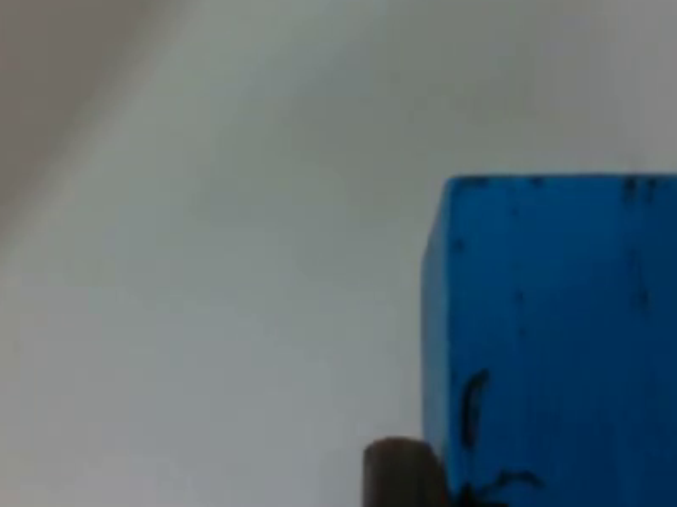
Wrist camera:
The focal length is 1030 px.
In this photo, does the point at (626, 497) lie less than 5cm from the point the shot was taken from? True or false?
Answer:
false
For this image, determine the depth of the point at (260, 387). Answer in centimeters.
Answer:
33.6cm
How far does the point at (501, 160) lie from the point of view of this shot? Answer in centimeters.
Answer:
34.2cm
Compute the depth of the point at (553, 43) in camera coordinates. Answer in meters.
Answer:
0.345m
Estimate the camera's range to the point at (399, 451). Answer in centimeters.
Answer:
11.2cm
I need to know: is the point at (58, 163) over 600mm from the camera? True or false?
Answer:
false
